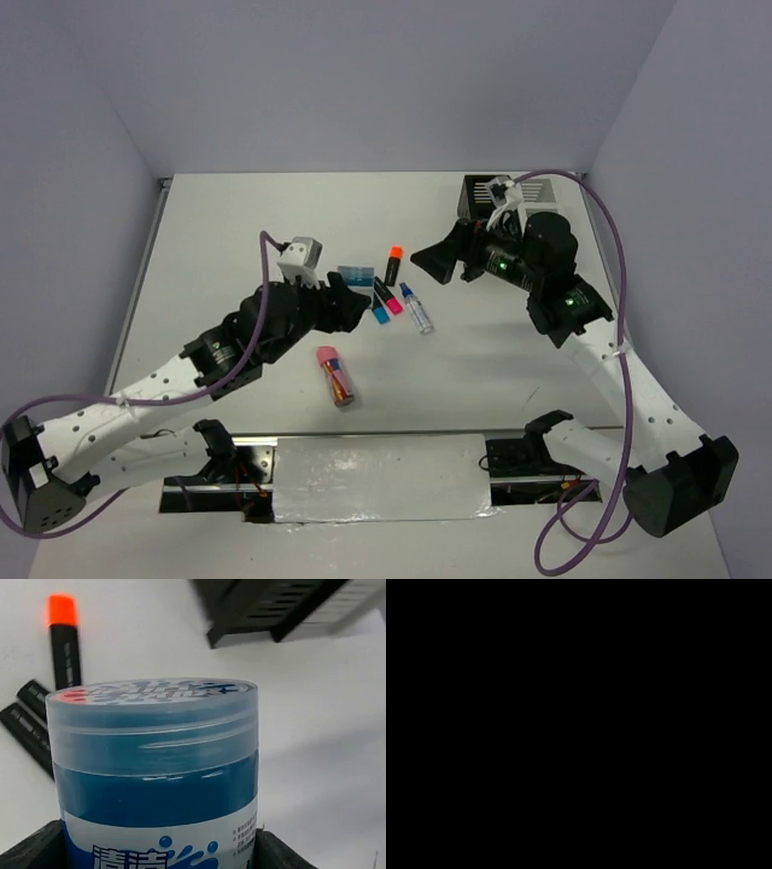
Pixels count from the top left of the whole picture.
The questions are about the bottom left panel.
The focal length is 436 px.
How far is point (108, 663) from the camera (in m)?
0.43
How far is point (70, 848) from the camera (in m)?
0.13
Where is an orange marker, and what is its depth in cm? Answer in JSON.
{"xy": [63, 635], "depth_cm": 39.9}
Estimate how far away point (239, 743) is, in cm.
11.6
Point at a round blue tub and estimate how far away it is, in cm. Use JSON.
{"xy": [154, 807], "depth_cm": 10.9}
